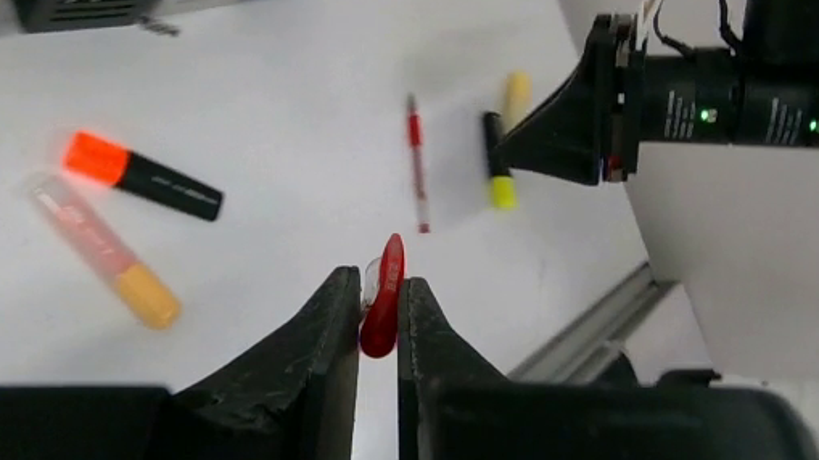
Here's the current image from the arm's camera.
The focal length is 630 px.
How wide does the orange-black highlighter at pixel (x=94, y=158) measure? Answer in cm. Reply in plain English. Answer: Measured across, the orange-black highlighter at pixel (x=94, y=158) comes to 2.5 cm.
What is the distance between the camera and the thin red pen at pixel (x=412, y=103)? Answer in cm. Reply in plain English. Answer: The range from the camera to the thin red pen at pixel (x=412, y=103) is 61.4 cm.
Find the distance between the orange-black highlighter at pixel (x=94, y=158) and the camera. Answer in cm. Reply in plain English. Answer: The orange-black highlighter at pixel (x=94, y=158) is at a depth of 39.6 cm.
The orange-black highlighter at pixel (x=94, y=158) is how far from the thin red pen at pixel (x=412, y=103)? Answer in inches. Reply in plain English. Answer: distance from the thin red pen at pixel (x=412, y=103) to the orange-black highlighter at pixel (x=94, y=158) is roughly 12.1 in
